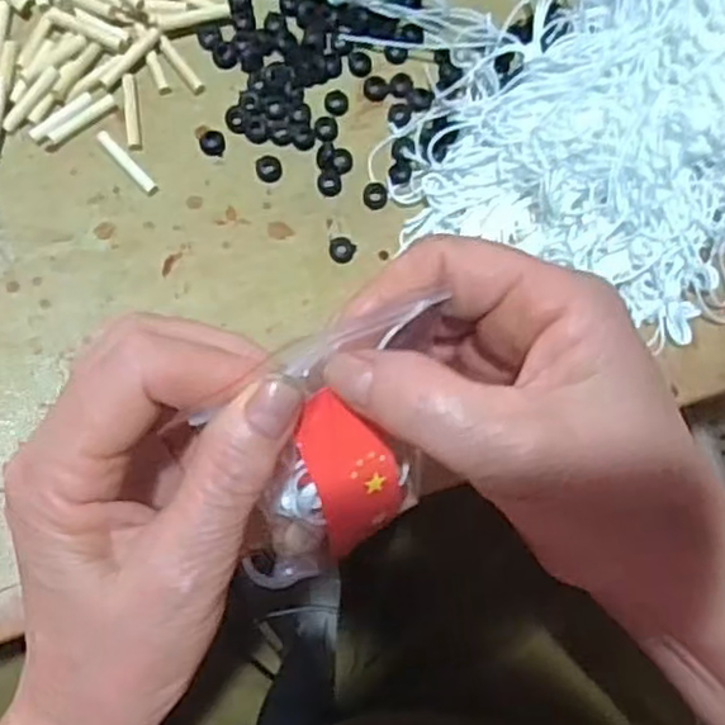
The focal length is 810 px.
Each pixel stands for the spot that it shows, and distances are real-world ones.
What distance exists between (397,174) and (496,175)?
40 millimetres

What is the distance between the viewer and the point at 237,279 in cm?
32.3

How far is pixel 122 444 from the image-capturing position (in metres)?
0.202

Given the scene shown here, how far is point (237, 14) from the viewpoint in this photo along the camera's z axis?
34.9cm

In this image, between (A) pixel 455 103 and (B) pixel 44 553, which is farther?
(A) pixel 455 103

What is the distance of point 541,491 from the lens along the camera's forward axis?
207mm

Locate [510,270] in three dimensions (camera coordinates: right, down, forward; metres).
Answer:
(0.039, -0.024, 0.226)

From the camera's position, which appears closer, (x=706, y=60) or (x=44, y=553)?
(x=44, y=553)

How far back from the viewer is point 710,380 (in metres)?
0.347

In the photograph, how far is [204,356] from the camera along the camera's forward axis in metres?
0.209

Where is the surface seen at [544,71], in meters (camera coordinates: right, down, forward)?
(0.068, -0.110, 0.335)

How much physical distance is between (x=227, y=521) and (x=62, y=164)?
0.188 metres

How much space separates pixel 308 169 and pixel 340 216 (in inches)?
0.93

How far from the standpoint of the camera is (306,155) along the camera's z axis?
13.45 inches

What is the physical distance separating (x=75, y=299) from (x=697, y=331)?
0.831 feet

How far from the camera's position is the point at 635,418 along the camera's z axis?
8.48 inches

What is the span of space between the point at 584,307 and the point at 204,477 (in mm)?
109

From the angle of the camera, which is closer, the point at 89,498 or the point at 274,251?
the point at 89,498

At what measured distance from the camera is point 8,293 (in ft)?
1.000

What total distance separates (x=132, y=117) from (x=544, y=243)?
0.172 meters

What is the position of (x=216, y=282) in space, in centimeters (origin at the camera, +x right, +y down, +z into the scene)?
(-5.9, -3.1, 32.2)
